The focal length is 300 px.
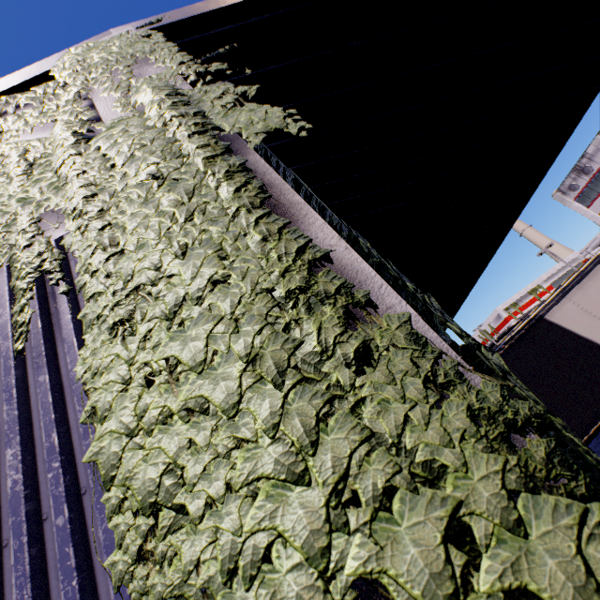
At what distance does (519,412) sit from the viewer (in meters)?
0.87

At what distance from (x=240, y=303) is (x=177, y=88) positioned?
1909 mm

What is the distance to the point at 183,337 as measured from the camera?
1.12m

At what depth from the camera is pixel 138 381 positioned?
1220mm

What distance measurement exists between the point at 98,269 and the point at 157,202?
509 millimetres

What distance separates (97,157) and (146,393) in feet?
6.25

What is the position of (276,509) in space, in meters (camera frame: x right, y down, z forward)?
(-0.06, 0.54, 0.78)

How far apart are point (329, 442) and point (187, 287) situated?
797 millimetres

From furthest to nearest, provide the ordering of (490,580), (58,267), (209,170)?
(58,267) → (209,170) → (490,580)

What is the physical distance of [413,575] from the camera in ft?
2.10

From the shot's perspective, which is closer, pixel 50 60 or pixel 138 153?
pixel 138 153

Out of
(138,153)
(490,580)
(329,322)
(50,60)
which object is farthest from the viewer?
(50,60)

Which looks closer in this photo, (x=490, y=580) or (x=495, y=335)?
(x=490, y=580)

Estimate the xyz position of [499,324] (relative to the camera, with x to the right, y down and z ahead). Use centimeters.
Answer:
(4240, 529, 6384)

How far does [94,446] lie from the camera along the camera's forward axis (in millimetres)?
1149

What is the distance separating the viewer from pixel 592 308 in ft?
29.7

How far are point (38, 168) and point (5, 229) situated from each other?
68 cm

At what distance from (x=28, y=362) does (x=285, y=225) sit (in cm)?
150

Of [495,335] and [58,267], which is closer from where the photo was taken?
[58,267]

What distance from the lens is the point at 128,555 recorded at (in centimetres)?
93

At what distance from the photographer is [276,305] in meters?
1.12

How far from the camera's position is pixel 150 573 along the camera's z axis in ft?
2.94

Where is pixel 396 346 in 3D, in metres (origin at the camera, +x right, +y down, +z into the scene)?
(0.32, 0.15, 0.99)
